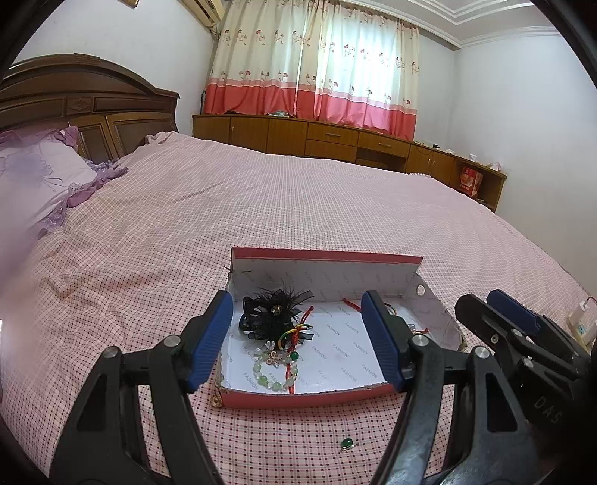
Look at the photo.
- Could you check which is nearer to the camera, point (445, 271) or point (318, 418)?
- Point (318, 418).
- I'm trying to tell which is farther from the camera, point (235, 232) or point (396, 404).
- Point (235, 232).
- What's the depth to point (338, 430)?
- About 6.1 inches.
- Which is at a greater distance from the camera, point (334, 128) or point (127, 164)?
- Point (334, 128).
- What is the distance between point (338, 430) and point (334, 128), measured point to point?
- About 90.8 inches.
